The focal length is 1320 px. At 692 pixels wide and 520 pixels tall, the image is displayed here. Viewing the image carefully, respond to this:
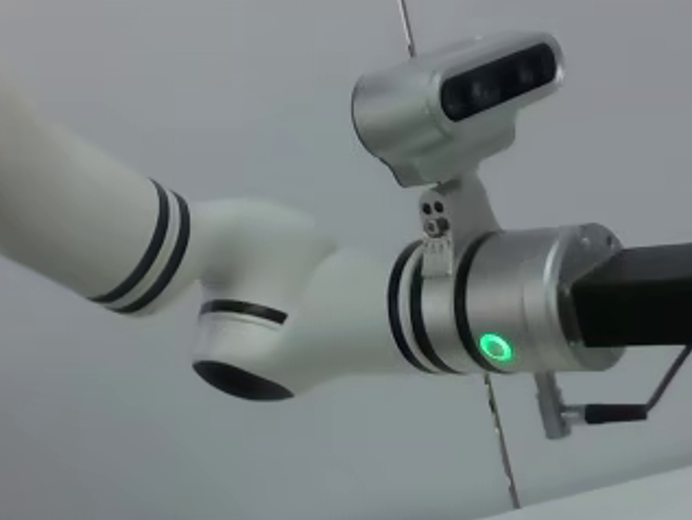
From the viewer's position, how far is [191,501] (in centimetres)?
86.9

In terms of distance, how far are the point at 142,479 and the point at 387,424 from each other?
0.165m

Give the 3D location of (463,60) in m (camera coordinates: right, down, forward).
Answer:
(0.047, -0.079, 0.529)

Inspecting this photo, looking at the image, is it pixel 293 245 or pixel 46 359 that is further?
pixel 46 359

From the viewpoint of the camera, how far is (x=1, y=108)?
517 millimetres

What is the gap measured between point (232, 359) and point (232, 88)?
0.918ft

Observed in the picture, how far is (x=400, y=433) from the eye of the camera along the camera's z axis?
33.98 inches

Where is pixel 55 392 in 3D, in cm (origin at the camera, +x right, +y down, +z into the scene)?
(-18.8, 8.6, 86.5)

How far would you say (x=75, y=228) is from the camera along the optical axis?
55.7cm

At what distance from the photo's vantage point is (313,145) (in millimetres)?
857

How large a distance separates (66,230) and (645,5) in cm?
44.4

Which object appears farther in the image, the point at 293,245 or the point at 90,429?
the point at 90,429

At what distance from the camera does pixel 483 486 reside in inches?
34.04

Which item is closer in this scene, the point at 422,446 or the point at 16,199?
the point at 16,199

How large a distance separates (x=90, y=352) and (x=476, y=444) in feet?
0.849

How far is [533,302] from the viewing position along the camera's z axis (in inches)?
20.97

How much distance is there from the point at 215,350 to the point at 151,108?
27.5 centimetres

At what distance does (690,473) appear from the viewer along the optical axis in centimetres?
84.2

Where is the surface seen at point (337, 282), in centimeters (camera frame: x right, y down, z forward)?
(-0.4, 1.1, 60.9)

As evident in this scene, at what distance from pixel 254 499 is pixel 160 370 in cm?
10.5

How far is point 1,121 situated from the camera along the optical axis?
1.697 feet
